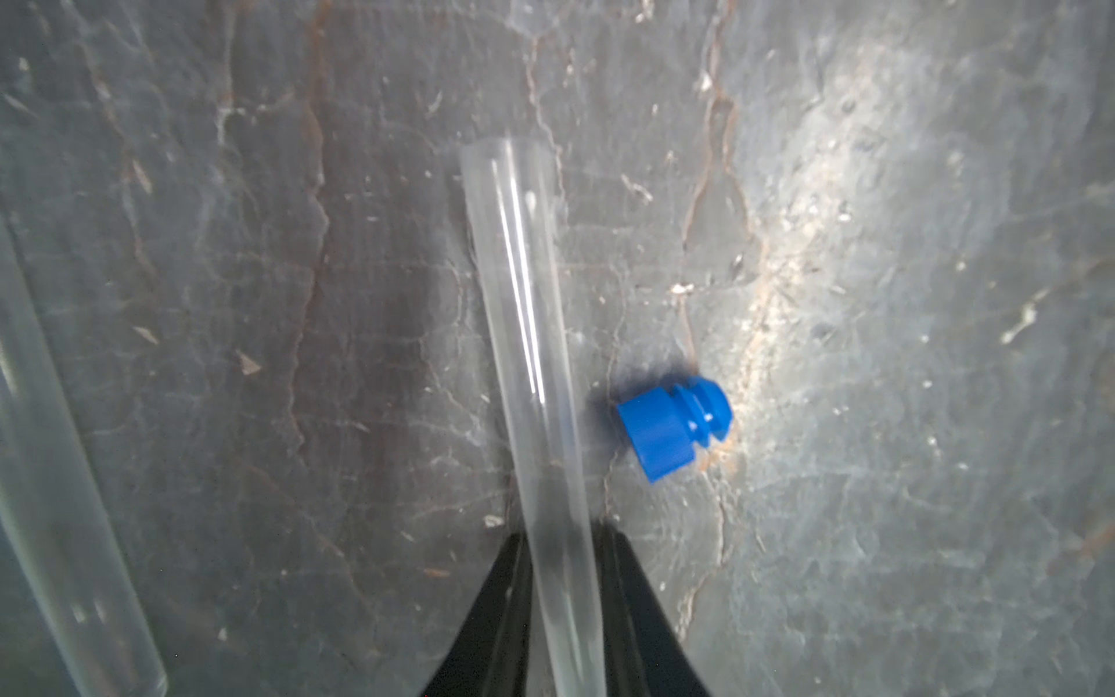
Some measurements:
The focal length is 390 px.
**Question:** What's the physical length of the bright blue plastic stopper near 671,419 (m)?
**Answer:** That's around 0.020 metres.

**Question:** Find the distance between the tube near 509,168 and the bright blue plastic stopper near 671,419. (in m)
**Answer:** Roughly 0.056 metres in a straight line.

**Question:** How far from the camera would you say the bright blue plastic stopper near 671,419 is (m)?
**Answer:** Approximately 0.075 metres.

